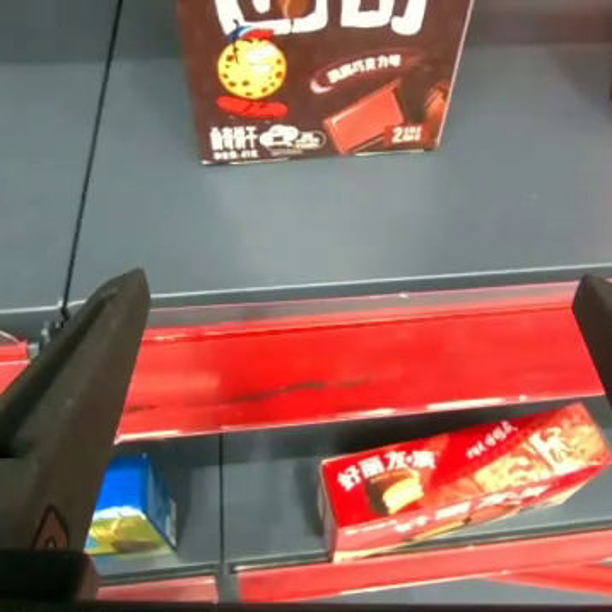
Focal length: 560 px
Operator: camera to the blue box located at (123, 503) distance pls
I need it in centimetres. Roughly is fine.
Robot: 43 centimetres, roughly.
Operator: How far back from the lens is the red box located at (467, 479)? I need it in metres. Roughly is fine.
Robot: I'd estimate 0.45 metres.
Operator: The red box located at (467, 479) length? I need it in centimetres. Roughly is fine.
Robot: I make the red box located at (467, 479) about 24 centimetres.
